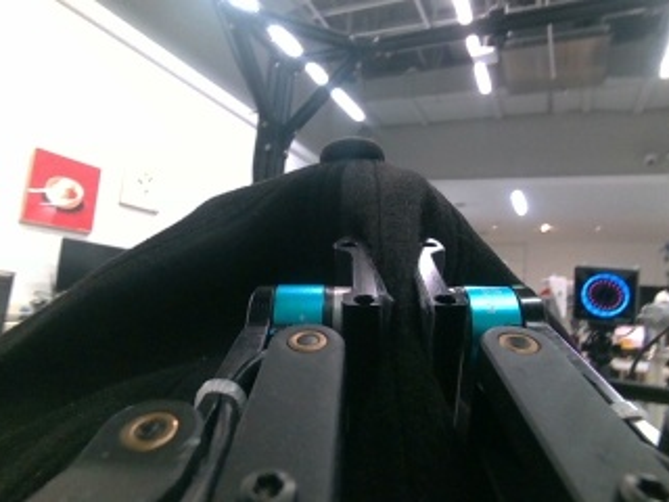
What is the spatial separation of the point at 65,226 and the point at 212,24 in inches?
90.18

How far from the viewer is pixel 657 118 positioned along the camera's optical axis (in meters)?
5.197

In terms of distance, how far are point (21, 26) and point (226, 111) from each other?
189.3cm

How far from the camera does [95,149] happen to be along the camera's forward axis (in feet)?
10.603

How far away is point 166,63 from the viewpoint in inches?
145.34

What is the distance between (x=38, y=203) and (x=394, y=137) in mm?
4627

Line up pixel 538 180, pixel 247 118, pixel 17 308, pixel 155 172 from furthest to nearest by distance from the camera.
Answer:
1. pixel 538 180
2. pixel 247 118
3. pixel 155 172
4. pixel 17 308

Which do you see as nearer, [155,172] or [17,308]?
[17,308]

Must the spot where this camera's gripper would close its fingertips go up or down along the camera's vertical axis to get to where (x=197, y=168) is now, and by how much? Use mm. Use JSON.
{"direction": "up", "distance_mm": 754}

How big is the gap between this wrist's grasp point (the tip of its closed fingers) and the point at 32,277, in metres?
3.293

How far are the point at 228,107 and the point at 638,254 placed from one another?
524.7 cm

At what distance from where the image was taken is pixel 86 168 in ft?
10.465

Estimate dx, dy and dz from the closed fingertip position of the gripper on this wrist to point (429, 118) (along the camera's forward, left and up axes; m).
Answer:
(5.951, -1.266, 1.790)

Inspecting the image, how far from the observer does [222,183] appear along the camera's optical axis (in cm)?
439.3

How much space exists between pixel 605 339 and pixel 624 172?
5.200m

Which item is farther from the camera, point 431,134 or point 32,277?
point 431,134

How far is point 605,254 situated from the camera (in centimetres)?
580.7

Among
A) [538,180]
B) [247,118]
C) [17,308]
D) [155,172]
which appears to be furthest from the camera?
[538,180]

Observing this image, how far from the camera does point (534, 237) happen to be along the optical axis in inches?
240.85

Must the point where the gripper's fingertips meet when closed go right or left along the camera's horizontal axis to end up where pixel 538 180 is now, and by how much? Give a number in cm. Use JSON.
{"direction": "right", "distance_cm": 253.1}

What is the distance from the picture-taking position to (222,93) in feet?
14.013

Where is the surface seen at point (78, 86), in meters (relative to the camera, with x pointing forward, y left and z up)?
(3.108, 1.751, 1.124)

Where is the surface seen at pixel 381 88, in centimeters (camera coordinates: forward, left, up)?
(555.3, -57.8, 198.9)

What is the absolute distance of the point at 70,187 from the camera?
10.104ft

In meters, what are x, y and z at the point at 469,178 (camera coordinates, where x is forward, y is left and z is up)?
(5.923, -1.769, 0.947)

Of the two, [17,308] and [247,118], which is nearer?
[17,308]

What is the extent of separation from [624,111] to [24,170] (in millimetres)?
6045
